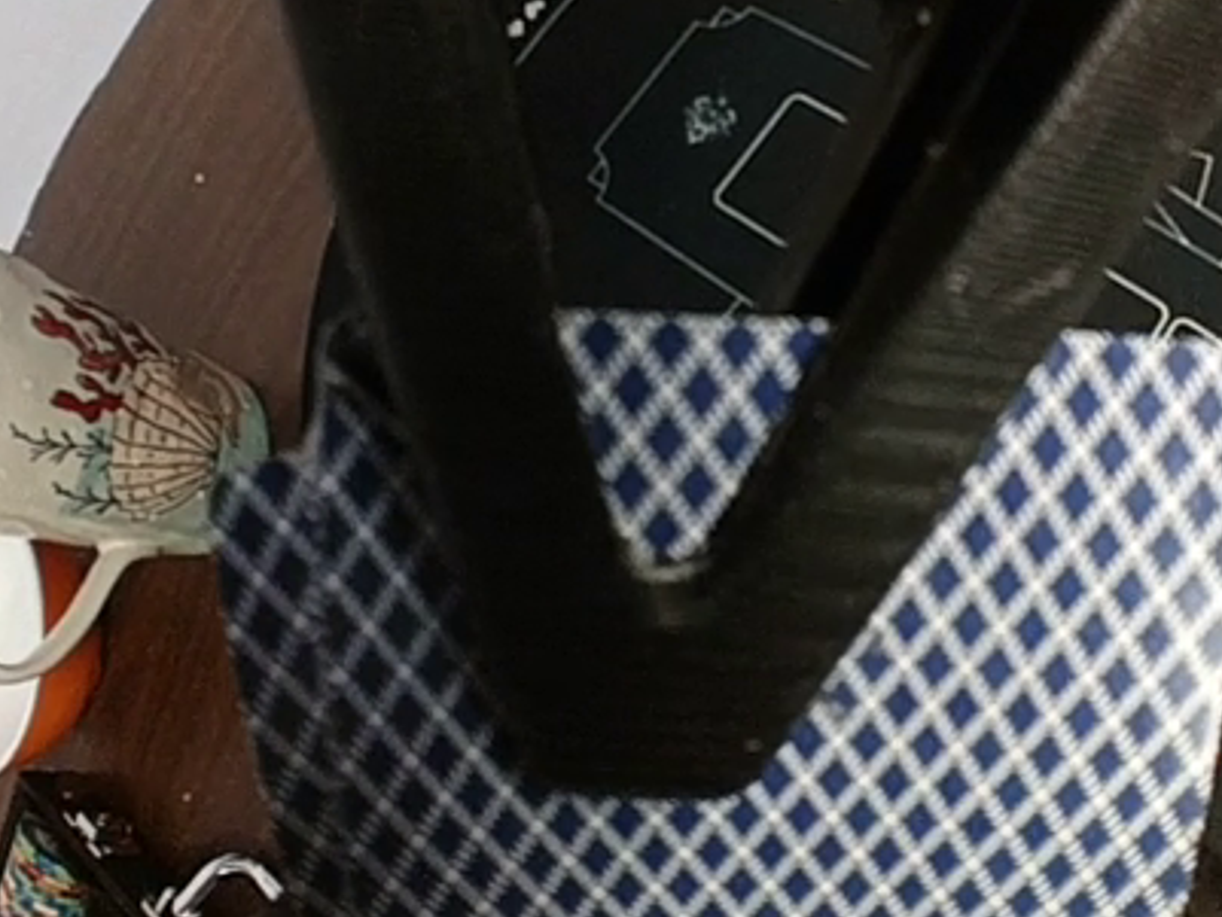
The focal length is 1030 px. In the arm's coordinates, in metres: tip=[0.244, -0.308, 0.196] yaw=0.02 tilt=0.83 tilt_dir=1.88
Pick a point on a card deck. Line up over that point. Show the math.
Card deck: pixel (1034, 744)
Going straight down, the gripper lands at: (767, 866)
Offset right in the picture: about 0.028 m
Offset up in the picture: about 0.013 m
Picture right, in the arm's axes = (cos(yaw), sin(yaw)) = (cos(0.02), sin(0.02)) = (1.000, 0.020)
Picture up, in the arm's axes = (-sin(yaw), cos(yaw)) = (-0.020, 1.000)
Move = offset right * picture right + offset up * picture up = 0.028 * (1.000, 0.020) + 0.013 * (-0.020, 1.000) = (0.028, 0.014) m
Target = tip + move = (0.244, -0.308) + (0.028, 0.014) = (0.272, -0.294) m
Length of the move = sqrt(0.028^2 + 0.014^2) = 0.031 m
Lined up before moving (within 0.02 m)? 0.031 >= 0.02, so no
